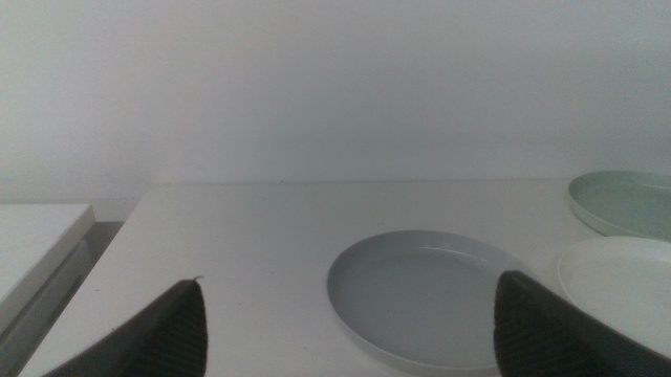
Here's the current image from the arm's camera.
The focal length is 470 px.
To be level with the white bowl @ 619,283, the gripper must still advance 264 mm.
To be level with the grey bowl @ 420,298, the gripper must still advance 241 mm.
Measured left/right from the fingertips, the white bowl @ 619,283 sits 251 mm right.
